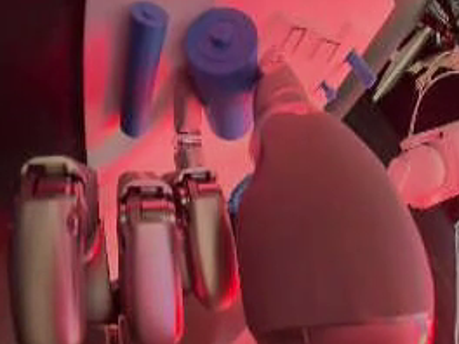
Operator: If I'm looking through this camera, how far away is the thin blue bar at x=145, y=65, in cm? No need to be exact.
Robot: The depth is 8 centimetres.
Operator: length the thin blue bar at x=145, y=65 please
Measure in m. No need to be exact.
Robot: I'd say 0.05 metres.
